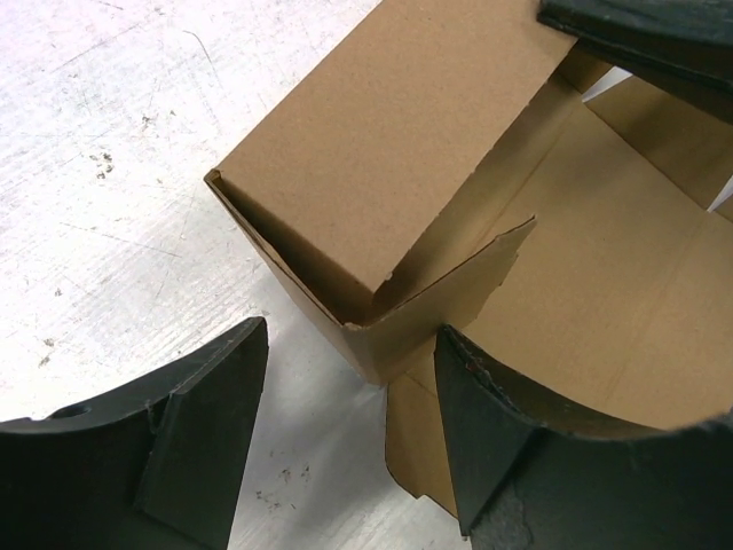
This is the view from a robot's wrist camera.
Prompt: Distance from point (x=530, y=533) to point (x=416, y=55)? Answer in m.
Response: ~0.105 m

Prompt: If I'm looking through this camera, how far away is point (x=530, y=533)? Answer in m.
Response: 0.067 m or so.

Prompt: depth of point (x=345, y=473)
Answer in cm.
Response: It's about 17.8 cm away.

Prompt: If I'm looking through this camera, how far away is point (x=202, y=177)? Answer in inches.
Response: The depth is 7.6 in.

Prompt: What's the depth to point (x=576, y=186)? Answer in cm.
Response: 22.5 cm, roughly.

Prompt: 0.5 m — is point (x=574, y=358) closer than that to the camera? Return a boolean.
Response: True

